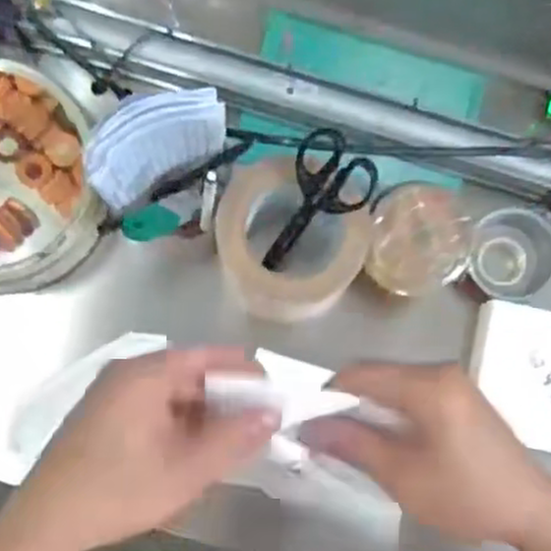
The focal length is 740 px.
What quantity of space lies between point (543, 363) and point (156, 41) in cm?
43.8

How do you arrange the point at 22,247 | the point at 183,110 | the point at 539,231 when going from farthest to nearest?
the point at 539,231 → the point at 22,247 → the point at 183,110

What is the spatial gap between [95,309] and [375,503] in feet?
2.08

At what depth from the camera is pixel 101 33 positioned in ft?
2.23

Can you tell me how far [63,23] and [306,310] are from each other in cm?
33.3

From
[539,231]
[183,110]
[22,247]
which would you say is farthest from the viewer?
[539,231]

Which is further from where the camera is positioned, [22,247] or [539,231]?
[539,231]

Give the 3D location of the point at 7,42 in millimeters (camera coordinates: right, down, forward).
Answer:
(-243, -209, 700)

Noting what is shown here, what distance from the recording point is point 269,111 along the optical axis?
692 millimetres

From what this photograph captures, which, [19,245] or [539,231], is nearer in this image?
[19,245]

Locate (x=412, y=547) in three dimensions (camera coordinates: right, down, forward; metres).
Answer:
(0.077, 0.151, 0.400)

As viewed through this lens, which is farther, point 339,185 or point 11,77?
point 11,77

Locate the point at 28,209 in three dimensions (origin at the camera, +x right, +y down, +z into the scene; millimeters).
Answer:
(-205, -54, 624)

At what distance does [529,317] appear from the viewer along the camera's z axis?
639 mm

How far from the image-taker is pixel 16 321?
35.87 inches

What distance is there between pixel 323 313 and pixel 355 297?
1.34 inches

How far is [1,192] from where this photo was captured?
62.7 cm

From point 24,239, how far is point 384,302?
32.3 cm

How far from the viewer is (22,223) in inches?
24.41

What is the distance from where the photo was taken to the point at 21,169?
635mm

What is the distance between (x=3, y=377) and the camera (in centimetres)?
91.7

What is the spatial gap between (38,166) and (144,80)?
129 millimetres

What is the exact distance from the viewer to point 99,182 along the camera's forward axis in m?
0.53
